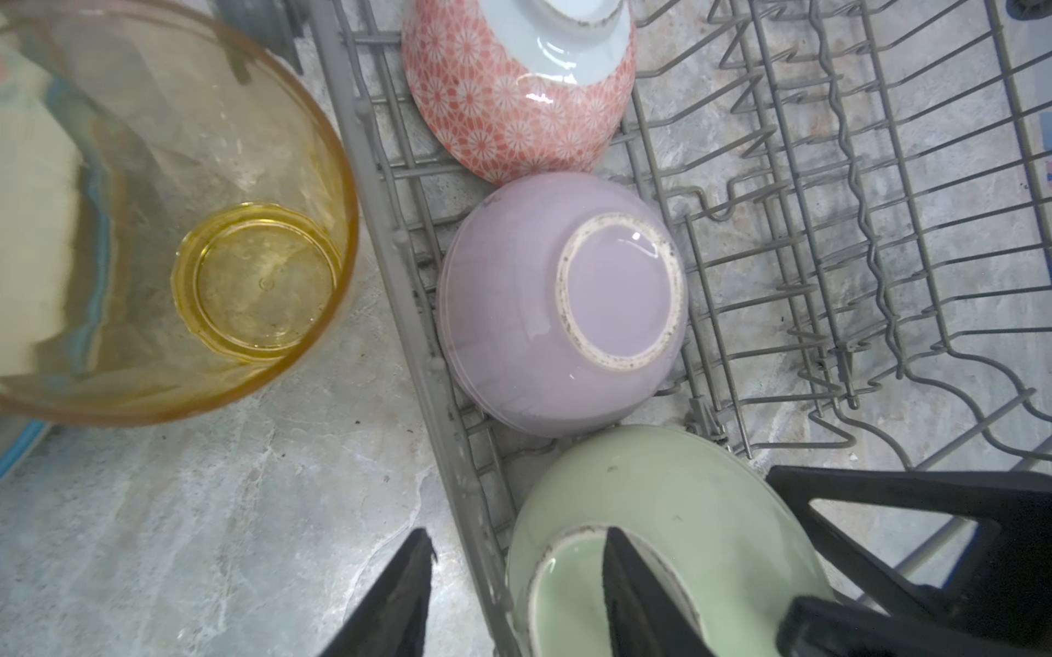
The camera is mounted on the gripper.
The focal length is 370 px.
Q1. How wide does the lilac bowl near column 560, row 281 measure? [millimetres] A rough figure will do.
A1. About 93 millimeters.

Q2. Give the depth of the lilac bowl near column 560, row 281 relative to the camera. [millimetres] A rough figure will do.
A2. It's roughly 120 millimeters from the lens.

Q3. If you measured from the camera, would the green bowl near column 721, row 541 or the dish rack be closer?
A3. The green bowl is closer to the camera.

